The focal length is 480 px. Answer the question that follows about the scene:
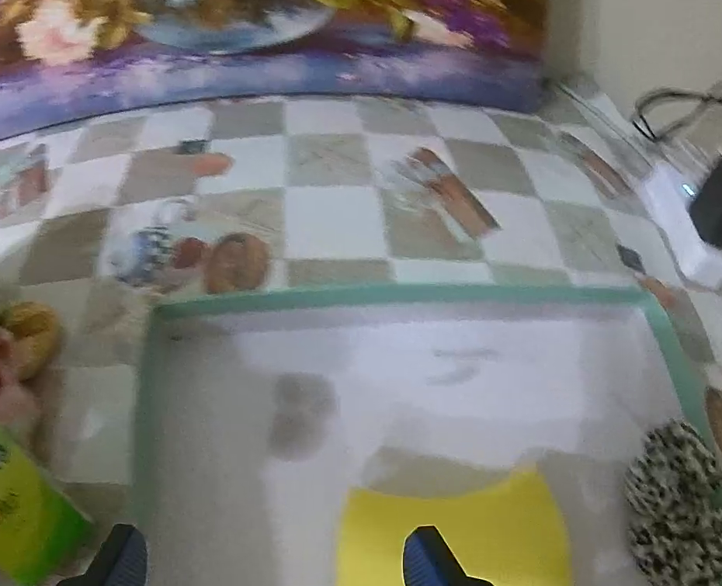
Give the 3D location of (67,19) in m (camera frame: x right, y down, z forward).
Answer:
(-0.239, -0.270, 0.324)

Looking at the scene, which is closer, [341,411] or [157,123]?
[341,411]

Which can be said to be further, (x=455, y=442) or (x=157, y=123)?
(x=157, y=123)

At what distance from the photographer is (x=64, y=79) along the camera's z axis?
14.16 inches

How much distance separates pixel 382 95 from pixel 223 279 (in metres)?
0.26

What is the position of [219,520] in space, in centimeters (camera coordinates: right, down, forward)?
(-6.0, 9.8, 18.3)

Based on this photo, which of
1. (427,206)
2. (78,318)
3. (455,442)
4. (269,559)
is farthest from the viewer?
(427,206)

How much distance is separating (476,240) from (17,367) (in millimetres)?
282

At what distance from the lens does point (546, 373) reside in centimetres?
24.8

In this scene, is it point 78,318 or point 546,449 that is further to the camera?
point 78,318

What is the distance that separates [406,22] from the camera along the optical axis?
37.9 cm

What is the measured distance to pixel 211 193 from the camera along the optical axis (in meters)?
0.31

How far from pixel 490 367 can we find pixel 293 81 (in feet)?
1.00

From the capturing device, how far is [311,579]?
172 millimetres

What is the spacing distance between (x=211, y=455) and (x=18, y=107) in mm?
412

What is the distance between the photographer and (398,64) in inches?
15.87

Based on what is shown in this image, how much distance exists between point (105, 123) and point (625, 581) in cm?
51.4

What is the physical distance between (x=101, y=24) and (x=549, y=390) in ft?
1.47

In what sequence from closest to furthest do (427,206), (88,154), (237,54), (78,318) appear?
(78,318) < (427,206) < (88,154) < (237,54)

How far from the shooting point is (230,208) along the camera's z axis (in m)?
0.31

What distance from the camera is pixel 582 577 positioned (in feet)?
0.59

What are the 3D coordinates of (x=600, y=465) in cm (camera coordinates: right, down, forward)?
(13.0, 8.1, 21.8)

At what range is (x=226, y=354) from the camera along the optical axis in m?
0.23
